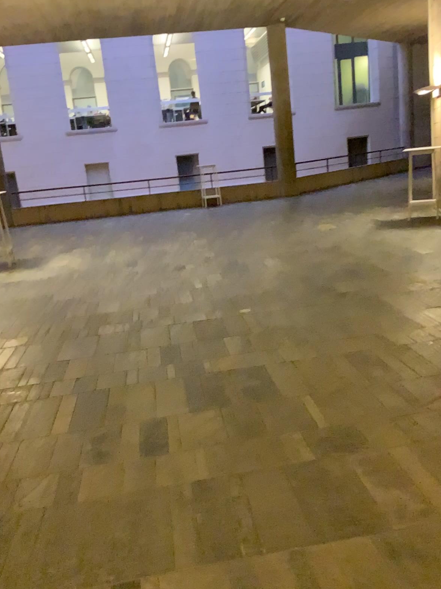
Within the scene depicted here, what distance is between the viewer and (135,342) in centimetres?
492

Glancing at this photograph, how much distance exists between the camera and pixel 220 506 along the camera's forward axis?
8.39 ft

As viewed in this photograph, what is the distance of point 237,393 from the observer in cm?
373

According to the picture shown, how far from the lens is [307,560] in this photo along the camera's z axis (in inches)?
85.2

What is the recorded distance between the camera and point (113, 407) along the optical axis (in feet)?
12.2

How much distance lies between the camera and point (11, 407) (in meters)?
3.89

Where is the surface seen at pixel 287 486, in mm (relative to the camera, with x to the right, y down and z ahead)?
(297, 849, 2648)

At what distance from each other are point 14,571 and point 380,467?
1.58 metres

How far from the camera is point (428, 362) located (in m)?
3.84

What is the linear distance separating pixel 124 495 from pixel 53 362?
216 cm

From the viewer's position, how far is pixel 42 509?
269cm

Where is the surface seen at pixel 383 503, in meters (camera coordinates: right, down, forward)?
(0.67, 0.85, 2.44)

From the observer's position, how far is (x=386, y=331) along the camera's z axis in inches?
176

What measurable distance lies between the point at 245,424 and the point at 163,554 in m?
1.11

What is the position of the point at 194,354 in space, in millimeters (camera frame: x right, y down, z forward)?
(-192, 449, 4510)

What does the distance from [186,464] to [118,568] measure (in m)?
0.76
